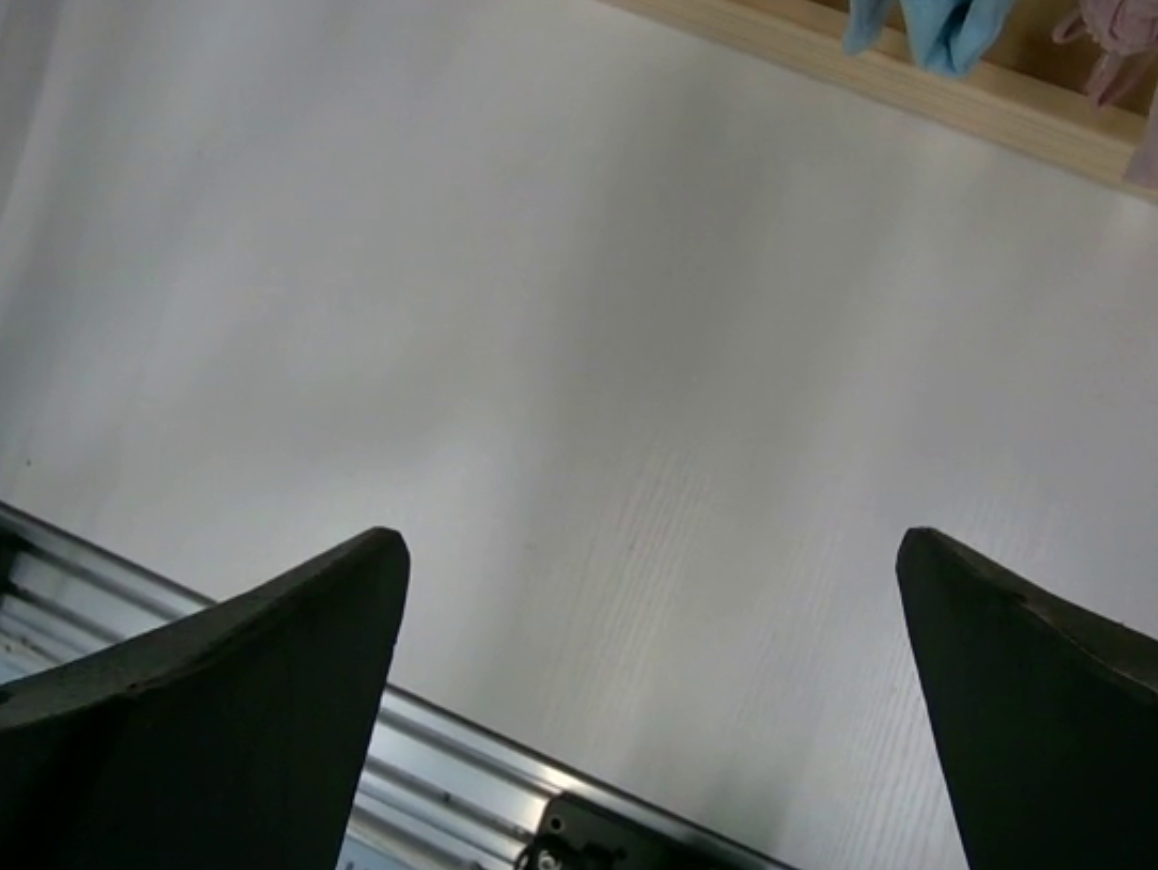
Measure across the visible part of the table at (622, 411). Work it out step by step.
True size ≈ 42.3 cm
Edges: (498, 727), (760, 63)
Apparent size = √((760 - 498)² + (727 - 63)²) = 714 px
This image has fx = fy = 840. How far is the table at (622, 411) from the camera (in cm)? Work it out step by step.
Distance from the camera = focal length × true size / apparent size = 840 × 42.3 / 714 = 49.8 cm
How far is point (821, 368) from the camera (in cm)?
47.5
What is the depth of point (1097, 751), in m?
0.083
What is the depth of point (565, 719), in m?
0.486
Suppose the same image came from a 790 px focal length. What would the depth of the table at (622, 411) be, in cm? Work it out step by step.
Distance from the camera = focal length × true size / apparent size = 790 × 42.3 / 714 = 46.8 cm
